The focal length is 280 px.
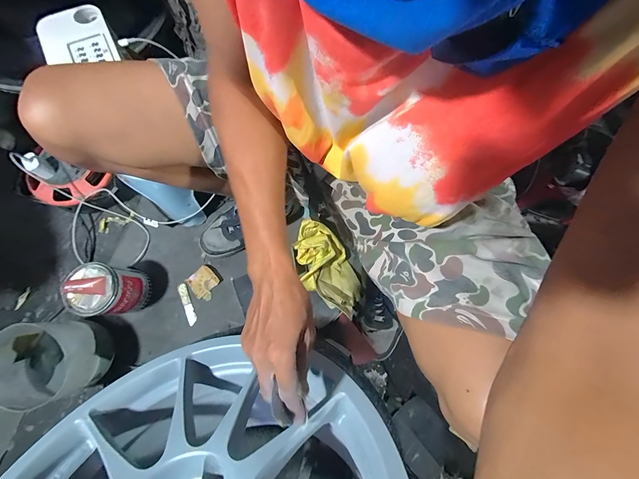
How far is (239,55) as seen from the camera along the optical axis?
27.6cm

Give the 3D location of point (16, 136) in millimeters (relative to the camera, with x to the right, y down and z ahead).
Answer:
(-846, -287, 781)

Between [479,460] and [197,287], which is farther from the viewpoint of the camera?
[197,287]

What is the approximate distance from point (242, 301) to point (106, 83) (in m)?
0.49

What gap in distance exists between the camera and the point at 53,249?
708 mm

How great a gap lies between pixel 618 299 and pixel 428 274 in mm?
152

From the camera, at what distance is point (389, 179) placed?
0.26 m

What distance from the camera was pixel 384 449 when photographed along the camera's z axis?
297 millimetres

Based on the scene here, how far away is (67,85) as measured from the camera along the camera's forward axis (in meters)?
0.29

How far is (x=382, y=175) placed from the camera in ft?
0.86

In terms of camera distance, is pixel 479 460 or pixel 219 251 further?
pixel 219 251

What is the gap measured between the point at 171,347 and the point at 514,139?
28.63 inches

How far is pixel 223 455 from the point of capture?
318mm

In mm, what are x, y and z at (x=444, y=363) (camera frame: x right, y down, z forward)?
(114, 113, 255)

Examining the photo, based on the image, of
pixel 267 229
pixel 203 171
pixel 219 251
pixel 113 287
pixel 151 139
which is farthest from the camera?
pixel 219 251

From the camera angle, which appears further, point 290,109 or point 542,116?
point 290,109

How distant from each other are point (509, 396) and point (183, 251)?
70.2 centimetres

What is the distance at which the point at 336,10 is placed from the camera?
0.15 metres

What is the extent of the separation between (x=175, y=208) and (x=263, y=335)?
0.47 meters

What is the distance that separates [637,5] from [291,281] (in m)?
0.29

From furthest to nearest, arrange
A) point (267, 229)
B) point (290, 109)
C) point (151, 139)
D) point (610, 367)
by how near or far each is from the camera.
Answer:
point (151, 139), point (267, 229), point (290, 109), point (610, 367)

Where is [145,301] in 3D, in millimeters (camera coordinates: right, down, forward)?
(-417, 150, 670)

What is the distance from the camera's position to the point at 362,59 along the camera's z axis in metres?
0.20
